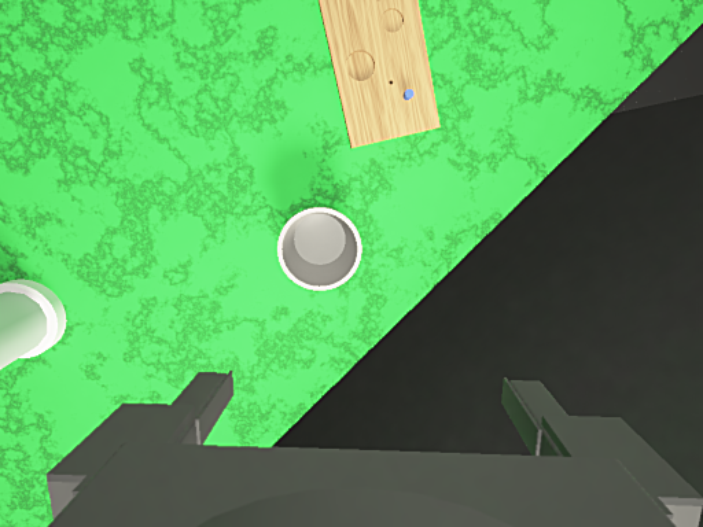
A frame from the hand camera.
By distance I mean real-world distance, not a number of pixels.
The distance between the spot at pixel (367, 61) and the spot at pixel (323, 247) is 8.3 inches.
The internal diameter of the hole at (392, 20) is 0.9 inches.
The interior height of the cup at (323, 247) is 2.8 inches.
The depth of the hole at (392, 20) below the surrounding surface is 0.2 inches.
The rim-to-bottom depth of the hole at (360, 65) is 0.3 inches.
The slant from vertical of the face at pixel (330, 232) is 90 degrees.
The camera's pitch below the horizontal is 77 degrees.
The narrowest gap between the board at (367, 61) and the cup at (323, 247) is 2.9 inches.
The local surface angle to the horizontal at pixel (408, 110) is 0 degrees.
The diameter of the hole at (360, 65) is 1.2 inches.
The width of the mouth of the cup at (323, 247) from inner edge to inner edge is 3.0 inches.
